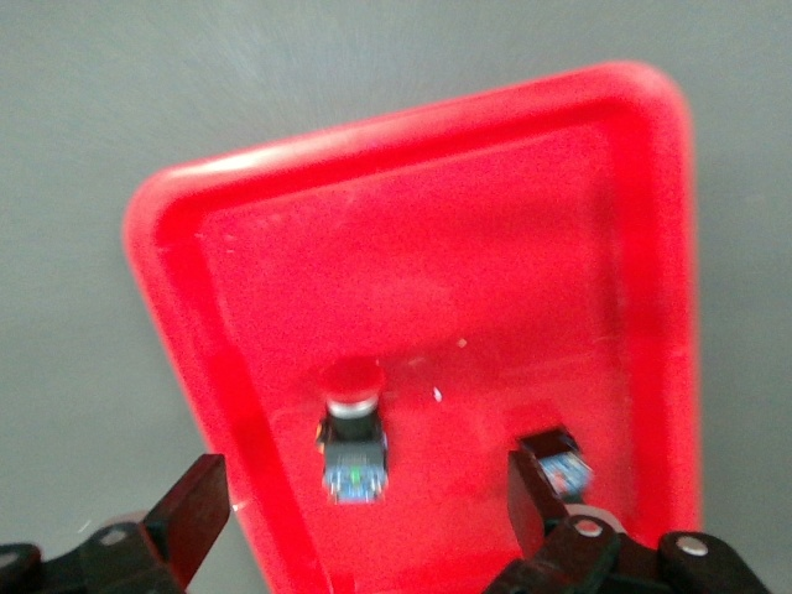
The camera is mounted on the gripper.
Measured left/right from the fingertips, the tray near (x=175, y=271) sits 0.10 m to the left.
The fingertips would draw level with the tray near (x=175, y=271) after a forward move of 0.08 m.
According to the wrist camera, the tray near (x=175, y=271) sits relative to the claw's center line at 0.07 m up.
